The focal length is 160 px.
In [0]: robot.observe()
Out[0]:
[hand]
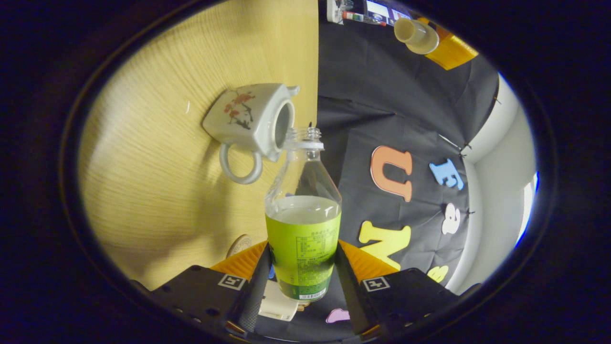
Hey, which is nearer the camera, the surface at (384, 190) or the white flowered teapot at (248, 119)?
The white flowered teapot at (248, 119) is closer to the camera.
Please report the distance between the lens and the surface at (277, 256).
Roughly 0.105 metres from the viewpoint.
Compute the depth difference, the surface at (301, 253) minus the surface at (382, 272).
Around 0.024 metres deeper.
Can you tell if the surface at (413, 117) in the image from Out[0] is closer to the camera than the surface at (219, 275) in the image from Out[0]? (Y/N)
N.
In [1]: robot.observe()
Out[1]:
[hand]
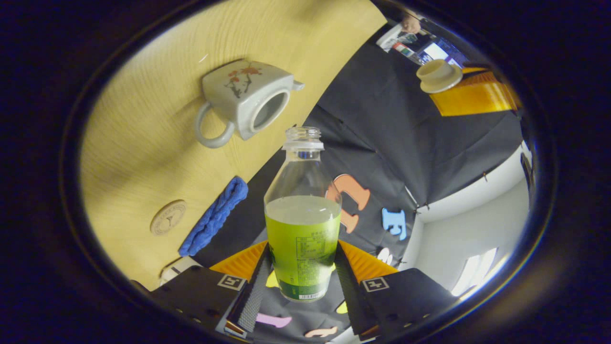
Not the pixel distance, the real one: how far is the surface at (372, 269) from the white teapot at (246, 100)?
approx 0.147 metres
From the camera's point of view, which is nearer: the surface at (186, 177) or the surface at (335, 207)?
the surface at (335, 207)
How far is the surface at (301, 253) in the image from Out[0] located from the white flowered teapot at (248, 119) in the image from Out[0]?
~0.108 metres
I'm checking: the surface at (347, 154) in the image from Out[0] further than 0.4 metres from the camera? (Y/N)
Y.
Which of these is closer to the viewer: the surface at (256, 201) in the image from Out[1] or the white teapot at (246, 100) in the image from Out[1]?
Pretty sure it's the white teapot at (246, 100) in the image from Out[1].
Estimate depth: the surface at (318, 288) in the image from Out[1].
The depth is 0.105 metres.
